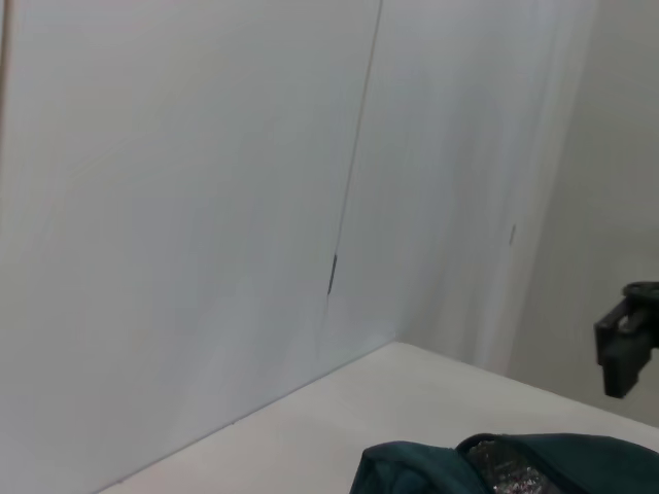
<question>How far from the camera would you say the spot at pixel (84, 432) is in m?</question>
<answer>0.409</answer>
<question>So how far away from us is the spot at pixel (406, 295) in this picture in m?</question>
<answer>0.861</answer>
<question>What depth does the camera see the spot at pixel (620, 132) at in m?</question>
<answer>1.522</answer>
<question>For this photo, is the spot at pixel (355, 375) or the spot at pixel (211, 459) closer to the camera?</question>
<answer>spot at pixel (211, 459)</answer>
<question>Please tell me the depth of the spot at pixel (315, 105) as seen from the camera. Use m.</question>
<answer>0.543</answer>
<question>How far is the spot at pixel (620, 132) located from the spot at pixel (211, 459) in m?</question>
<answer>1.376</answer>
